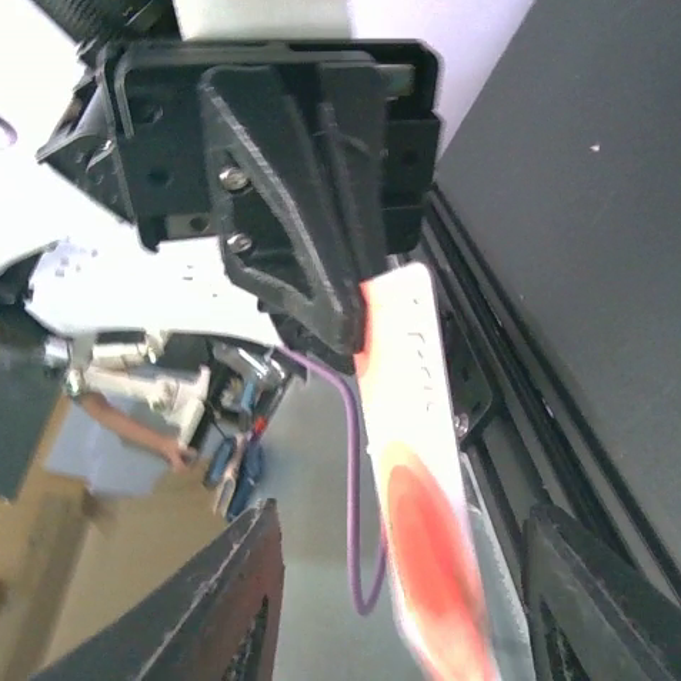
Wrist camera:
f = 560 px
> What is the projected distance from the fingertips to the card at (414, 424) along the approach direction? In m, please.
Approx. 0.018 meters.
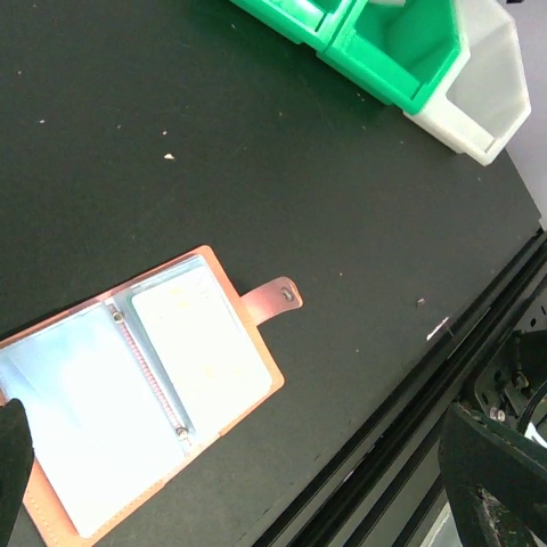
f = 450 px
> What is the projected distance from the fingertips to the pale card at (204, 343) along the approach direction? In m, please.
Approx. 0.148 meters.
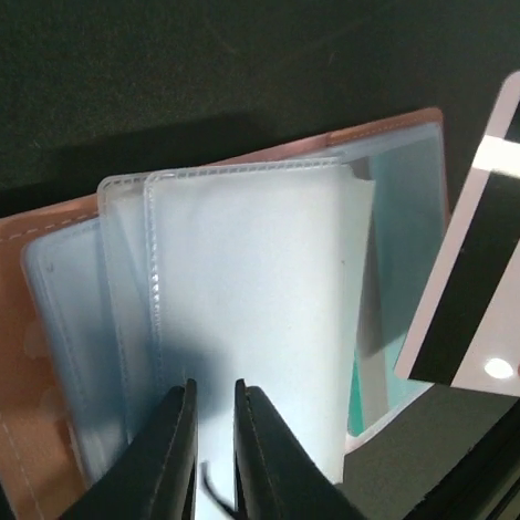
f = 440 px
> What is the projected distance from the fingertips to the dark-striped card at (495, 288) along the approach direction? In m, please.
Approx. 0.020 meters.
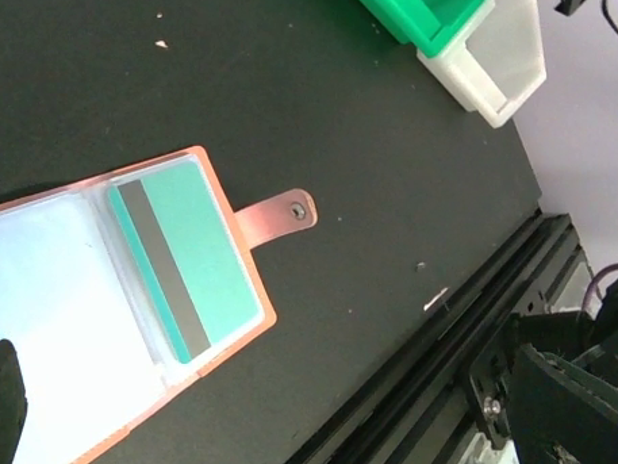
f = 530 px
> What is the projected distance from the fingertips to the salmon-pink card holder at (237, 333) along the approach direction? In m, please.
Approx. 0.134 meters.
